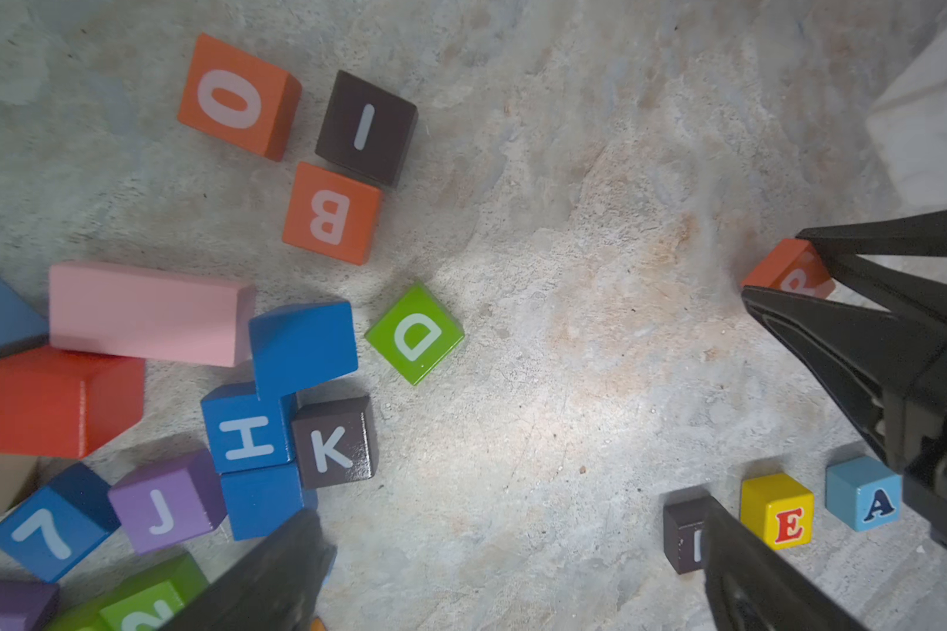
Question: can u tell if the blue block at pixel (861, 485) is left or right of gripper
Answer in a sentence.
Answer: With respect to the fingers, the blue block at pixel (861, 485) is located on the right.

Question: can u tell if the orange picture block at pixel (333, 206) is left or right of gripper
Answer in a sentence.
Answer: With respect to the fingers, the orange picture block at pixel (333, 206) is located on the left.

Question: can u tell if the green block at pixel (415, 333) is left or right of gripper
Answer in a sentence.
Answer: With respect to the fingers, the green block at pixel (415, 333) is located on the left.

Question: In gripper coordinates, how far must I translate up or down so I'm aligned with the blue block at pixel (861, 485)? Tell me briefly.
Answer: You'd move 9.5 cm down.

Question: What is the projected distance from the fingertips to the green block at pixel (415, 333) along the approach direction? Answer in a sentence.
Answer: Looking down the gripper's axis, the fingertips are behind the green block at pixel (415, 333) by 7.3 cm.

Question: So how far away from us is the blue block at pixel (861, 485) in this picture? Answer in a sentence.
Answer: The blue block at pixel (861, 485) has a depth from the camera of 21.5 cm.

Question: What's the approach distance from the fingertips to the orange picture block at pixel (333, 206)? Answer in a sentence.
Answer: Along the gripper's pointing direction, the orange picture block at pixel (333, 206) lies ahead of the fingertips by 8.2 cm.

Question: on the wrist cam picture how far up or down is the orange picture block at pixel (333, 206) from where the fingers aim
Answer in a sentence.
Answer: To line the gripper up with the orange picture block at pixel (333, 206) in its own frame, it must move 5.0 cm up.

